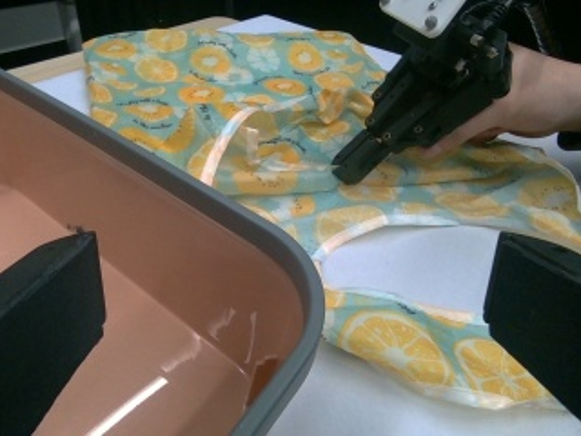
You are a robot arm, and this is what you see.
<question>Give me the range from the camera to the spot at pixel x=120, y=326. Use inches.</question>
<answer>7.7 inches.</answer>
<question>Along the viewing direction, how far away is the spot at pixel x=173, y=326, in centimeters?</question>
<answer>20.2 centimeters.</answer>
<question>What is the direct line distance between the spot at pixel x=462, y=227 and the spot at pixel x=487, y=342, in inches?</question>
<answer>4.2 inches.</answer>
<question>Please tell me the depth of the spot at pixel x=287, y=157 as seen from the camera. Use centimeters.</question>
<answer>34.1 centimeters.</answer>
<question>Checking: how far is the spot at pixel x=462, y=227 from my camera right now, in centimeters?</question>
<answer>30.7 centimeters.</answer>
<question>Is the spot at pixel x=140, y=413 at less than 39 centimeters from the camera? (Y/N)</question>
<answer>Y.</answer>
